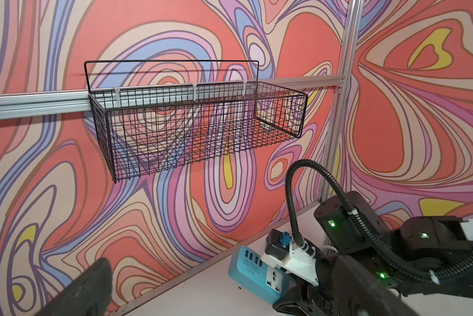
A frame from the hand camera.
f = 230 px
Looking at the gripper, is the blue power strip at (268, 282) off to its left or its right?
right

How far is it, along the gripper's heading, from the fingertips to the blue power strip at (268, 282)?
approx. 19.3 cm

